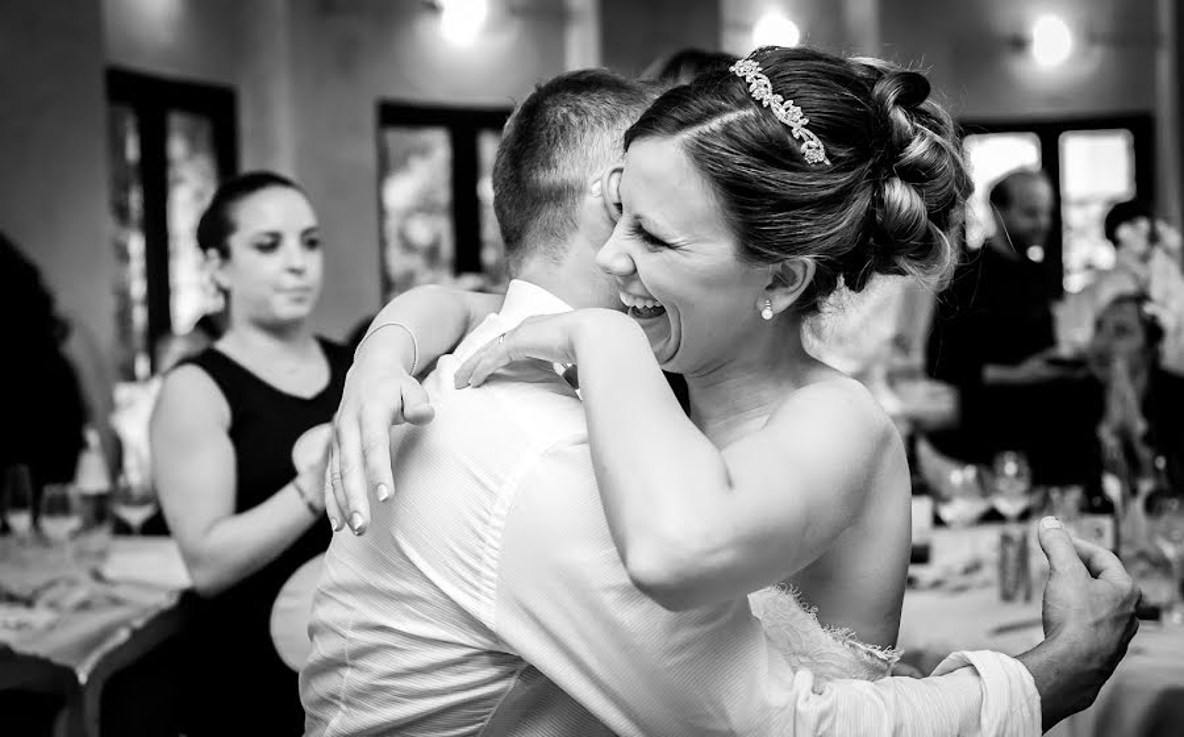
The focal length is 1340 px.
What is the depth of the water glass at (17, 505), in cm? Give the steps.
Edges: (17, 464), (17, 536)
Actual size ≈ 17.2 cm
Size in the image = 536 − 464 = 72 px
Distance = focal length × actual size / size in the image = 1340 × 17.2 / 72 = 320.1 cm
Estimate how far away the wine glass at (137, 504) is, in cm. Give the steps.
Edges: (122, 474), (122, 534)
Actual size ≈ 15.4 cm
Size in the image = 534 − 474 = 60 px
Distance = focal length × actual size / size in the image = 1340 × 15.4 / 60 = 343.9 cm
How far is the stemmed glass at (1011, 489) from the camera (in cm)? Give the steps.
Edges: (1012, 450), (1009, 520)
Actual size ≈ 16.0 cm
Size in the image = √((1012 − 1009)² + (520 − 450)²) = 70 px
Distance = focal length × actual size / size in the image = 1340 × 16.0 / 70 = 306.3 cm
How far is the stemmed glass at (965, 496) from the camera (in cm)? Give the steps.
Edges: (962, 465), (962, 526)
Actual size ≈ 14.3 cm
Size in the image = 526 − 465 = 61 px
Distance = focal length × actual size / size in the image = 1340 × 14.3 / 61 = 314.1 cm
